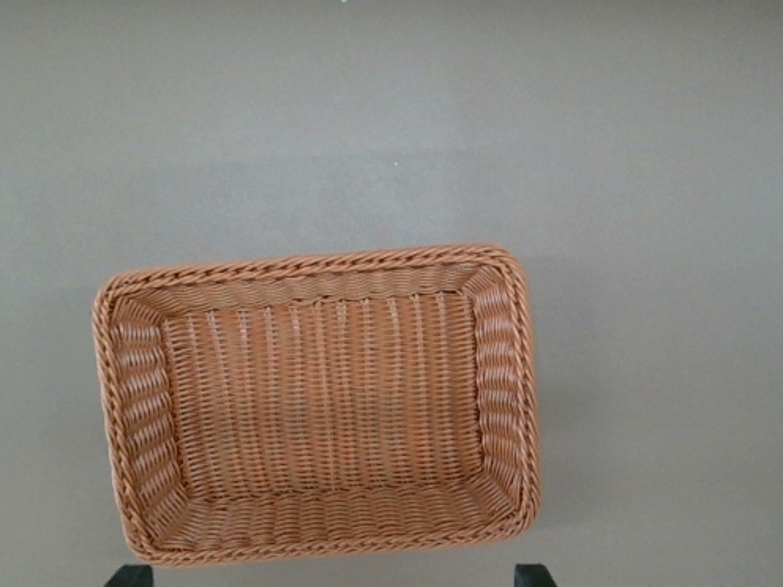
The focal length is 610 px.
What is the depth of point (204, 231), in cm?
52.7
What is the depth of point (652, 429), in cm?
55.6
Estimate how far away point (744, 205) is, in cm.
53.4
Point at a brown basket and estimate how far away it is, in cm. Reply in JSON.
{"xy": [303, 404], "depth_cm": 54.2}
